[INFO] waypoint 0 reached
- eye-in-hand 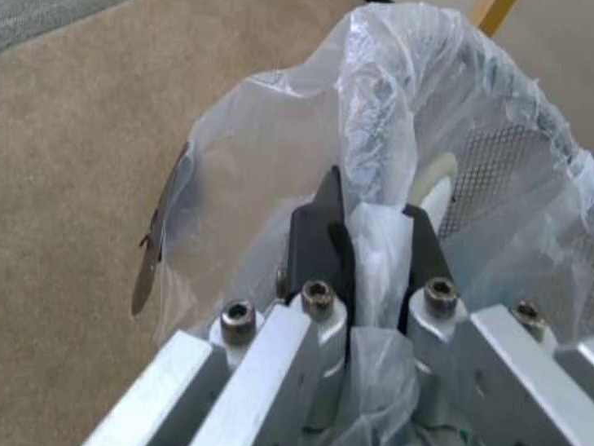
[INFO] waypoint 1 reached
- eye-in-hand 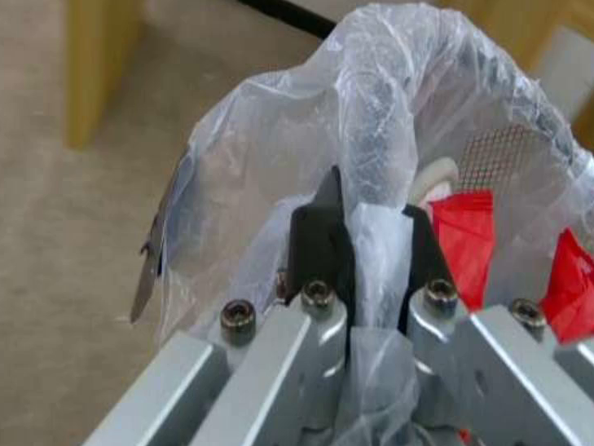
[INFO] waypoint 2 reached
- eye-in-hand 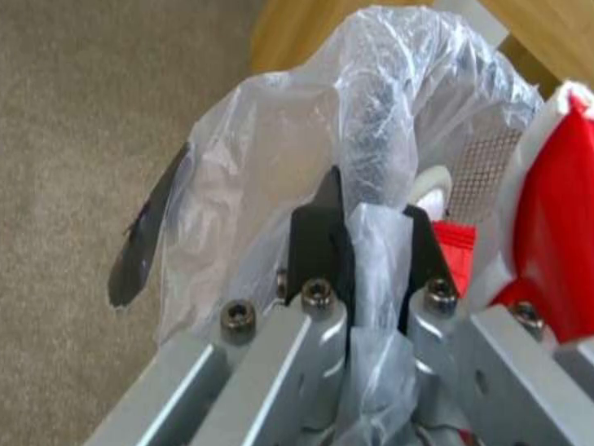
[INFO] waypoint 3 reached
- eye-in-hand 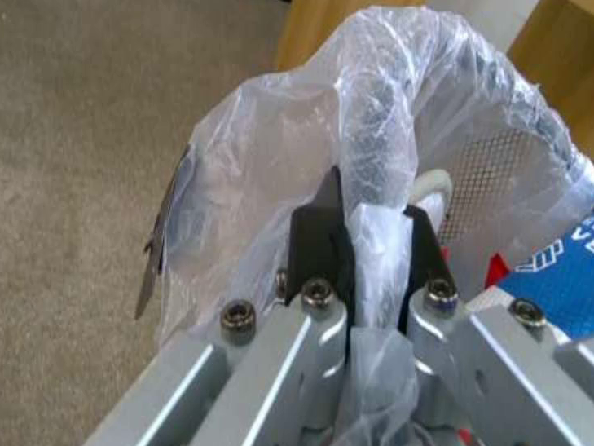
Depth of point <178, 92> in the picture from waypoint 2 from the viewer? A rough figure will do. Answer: 68cm
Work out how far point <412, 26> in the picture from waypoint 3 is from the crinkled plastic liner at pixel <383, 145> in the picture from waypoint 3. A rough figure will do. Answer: 4cm
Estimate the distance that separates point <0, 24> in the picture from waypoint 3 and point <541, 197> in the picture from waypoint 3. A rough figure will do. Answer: 78cm
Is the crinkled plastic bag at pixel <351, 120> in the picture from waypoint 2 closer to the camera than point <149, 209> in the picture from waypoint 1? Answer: yes
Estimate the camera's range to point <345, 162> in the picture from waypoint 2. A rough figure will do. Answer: 12cm
